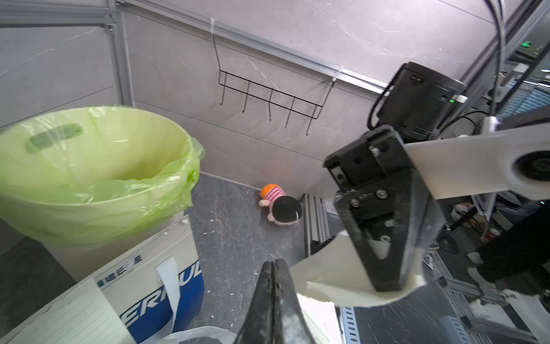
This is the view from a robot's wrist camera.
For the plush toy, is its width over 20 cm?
No.

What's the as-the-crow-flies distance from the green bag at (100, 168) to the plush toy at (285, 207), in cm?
49.4 cm.

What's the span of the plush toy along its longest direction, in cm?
17.7 cm.

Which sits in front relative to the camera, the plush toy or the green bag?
The green bag.

